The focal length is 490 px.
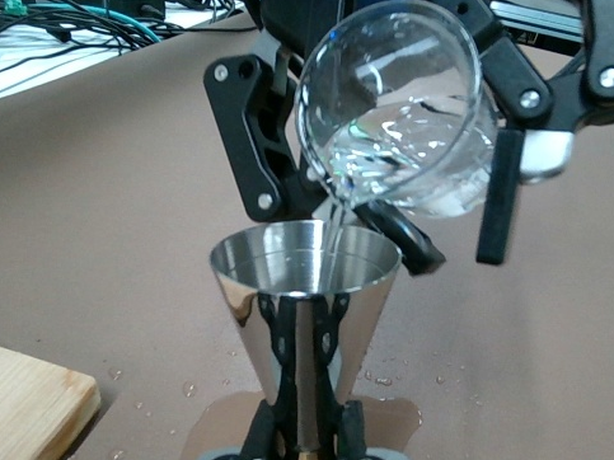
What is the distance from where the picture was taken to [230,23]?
842 mm

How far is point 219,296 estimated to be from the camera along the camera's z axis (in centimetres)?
30.1

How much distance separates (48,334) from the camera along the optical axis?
264mm

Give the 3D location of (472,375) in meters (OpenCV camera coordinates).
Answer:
(0.093, 0.082, 0.268)

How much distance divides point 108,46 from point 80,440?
0.594m

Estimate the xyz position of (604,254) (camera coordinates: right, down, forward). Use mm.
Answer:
(244, 20, 385)

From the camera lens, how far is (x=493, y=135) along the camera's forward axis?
0.486 ft

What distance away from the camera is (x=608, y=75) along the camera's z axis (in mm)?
134

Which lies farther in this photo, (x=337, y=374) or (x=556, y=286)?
(x=556, y=286)

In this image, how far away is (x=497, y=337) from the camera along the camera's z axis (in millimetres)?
295

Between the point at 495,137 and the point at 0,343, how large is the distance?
253mm

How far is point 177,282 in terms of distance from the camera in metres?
0.307

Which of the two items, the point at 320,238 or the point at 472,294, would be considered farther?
the point at 472,294

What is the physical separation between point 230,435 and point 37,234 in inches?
7.76

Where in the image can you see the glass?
(394, 123)

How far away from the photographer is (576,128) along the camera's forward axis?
0.466 ft

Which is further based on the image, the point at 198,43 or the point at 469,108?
the point at 198,43

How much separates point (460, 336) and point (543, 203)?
0.716ft

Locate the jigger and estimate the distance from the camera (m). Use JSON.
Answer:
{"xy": [305, 295], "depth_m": 0.109}
